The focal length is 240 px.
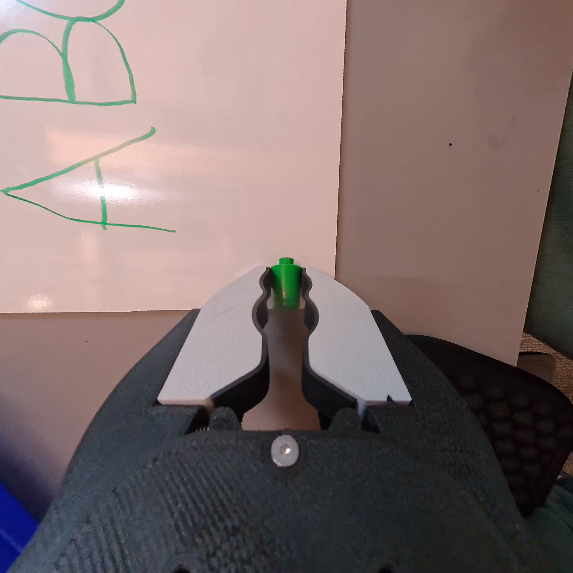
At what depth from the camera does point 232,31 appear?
127 mm

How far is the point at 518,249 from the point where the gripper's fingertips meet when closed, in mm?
164

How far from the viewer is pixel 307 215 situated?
0.481 feet

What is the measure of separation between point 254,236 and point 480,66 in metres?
0.171

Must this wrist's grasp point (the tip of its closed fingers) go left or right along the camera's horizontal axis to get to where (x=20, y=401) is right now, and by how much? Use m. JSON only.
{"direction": "left", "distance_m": 0.158}

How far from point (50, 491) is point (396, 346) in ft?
0.752

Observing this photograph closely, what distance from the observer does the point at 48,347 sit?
14.0 cm

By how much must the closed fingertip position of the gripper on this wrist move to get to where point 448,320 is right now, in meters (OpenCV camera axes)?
(0.114, 0.033, 0.025)

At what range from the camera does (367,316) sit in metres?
0.092

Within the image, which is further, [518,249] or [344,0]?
[518,249]

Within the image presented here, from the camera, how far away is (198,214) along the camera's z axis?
0.457ft

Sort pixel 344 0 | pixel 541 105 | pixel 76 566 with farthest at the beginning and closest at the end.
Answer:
1. pixel 541 105
2. pixel 344 0
3. pixel 76 566

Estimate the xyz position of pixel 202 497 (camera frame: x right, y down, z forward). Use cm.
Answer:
(-1.5, 3.8, 4.3)

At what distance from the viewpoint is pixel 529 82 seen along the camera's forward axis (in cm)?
15.1

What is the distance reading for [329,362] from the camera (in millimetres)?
74

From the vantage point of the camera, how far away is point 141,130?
12.9 cm

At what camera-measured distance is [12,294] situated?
0.134 meters

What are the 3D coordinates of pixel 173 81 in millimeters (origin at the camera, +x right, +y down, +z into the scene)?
(-60, -109, 128)

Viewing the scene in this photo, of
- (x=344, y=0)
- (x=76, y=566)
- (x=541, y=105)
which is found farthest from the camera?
(x=541, y=105)

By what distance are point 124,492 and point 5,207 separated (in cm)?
16.5

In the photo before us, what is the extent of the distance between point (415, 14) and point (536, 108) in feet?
0.318

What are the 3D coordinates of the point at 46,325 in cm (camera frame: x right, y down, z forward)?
(-13.8, 2.2, 13.9)

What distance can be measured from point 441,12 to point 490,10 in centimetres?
3.1

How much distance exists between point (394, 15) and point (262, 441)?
215 millimetres

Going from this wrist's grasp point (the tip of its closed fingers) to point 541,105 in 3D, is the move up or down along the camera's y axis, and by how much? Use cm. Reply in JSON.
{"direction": "up", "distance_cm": 10.7}

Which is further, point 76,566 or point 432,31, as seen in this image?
point 432,31
